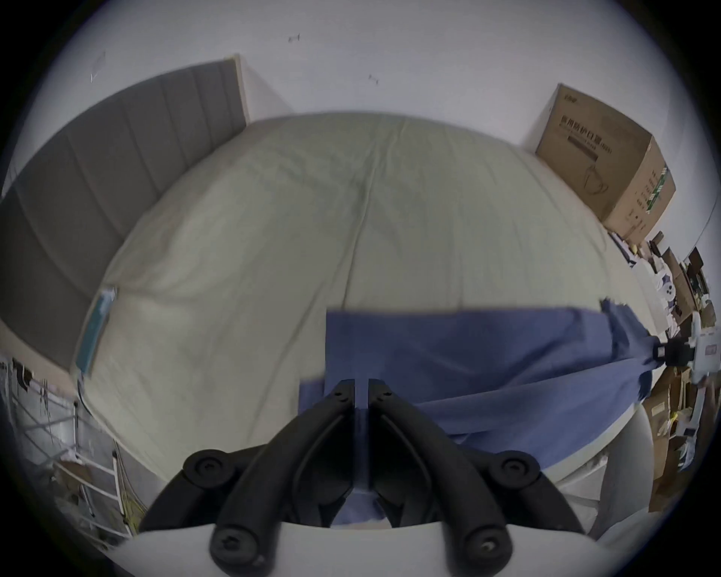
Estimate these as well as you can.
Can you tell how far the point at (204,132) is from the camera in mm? 450 millimetres
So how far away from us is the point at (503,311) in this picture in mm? 212 millimetres
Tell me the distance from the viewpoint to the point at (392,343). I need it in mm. 185 millimetres
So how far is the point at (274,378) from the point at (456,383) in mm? 158 millimetres
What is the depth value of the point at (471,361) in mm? 177 millimetres
